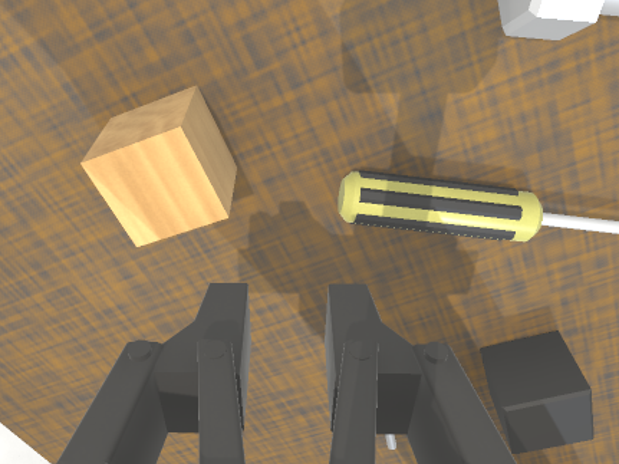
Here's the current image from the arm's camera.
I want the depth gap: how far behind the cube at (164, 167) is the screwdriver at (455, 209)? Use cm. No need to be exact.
3

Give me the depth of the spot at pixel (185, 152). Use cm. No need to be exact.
16

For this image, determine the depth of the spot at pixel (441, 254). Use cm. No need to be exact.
23

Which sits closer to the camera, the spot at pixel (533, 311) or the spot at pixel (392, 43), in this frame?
spot at pixel (392, 43)

